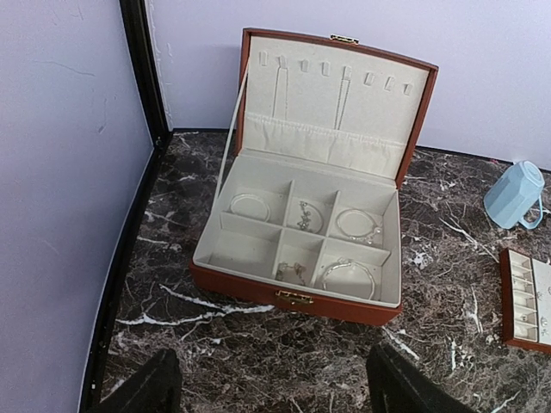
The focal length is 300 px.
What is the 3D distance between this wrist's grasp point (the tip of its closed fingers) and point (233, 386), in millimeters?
230

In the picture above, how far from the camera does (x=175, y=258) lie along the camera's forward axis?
1.199 feet

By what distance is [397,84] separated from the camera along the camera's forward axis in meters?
0.310

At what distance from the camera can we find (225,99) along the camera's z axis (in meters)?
0.501

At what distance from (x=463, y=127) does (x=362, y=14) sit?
1.063ft

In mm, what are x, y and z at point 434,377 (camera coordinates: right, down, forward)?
(200, 204, 276)

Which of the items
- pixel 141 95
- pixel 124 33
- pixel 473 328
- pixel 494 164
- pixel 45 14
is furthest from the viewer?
pixel 494 164

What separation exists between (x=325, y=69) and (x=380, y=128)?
10.3cm

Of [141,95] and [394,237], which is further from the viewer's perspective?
[141,95]

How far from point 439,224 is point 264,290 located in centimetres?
30.6

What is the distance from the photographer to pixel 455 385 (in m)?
0.266

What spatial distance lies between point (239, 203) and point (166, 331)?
0.658 ft

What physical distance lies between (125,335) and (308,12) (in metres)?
0.500

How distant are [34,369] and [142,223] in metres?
0.248

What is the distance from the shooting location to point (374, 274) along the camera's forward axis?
13.93 inches

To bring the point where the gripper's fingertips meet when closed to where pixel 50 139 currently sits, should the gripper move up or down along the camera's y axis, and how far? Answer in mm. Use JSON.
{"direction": "up", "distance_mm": 126}

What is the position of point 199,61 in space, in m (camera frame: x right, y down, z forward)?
(-0.114, -0.243, 0.442)

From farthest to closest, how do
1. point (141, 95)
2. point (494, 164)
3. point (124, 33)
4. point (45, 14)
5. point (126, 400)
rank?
point (494, 164)
point (141, 95)
point (124, 33)
point (45, 14)
point (126, 400)

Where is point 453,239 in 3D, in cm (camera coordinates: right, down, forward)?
(29.0, 5.0, 39.8)

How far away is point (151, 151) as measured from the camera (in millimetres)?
540

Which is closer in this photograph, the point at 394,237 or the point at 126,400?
the point at 126,400

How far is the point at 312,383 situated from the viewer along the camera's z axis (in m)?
0.278

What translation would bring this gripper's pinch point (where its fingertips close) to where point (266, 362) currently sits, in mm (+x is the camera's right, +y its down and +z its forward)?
(-4, 115, 200)

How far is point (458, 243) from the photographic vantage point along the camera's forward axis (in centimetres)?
39.4

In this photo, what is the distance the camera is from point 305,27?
0.389 m

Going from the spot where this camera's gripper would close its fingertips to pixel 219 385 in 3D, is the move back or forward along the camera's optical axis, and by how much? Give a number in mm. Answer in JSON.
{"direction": "forward", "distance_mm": 181}

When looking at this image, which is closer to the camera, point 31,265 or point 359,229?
point 31,265
